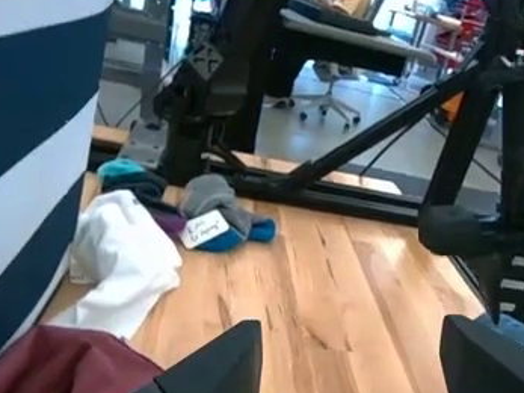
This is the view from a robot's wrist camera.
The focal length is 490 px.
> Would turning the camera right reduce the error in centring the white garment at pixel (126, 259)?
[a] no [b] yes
a
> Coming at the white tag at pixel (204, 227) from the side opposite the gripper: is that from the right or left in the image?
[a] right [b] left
b
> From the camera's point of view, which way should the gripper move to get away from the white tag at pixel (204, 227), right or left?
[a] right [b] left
a
